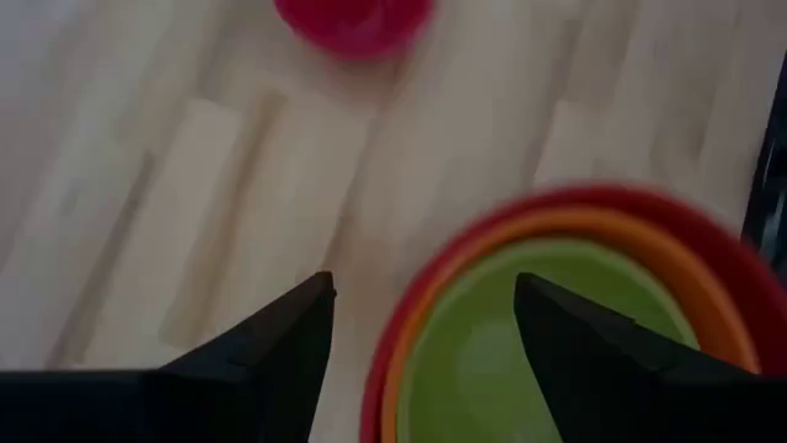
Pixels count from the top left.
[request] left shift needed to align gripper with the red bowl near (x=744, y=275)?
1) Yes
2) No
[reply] 2) No
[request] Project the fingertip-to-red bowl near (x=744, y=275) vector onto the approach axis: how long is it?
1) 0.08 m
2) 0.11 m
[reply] 2) 0.11 m
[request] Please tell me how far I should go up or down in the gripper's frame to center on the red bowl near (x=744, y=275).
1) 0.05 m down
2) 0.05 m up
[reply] 1) 0.05 m down
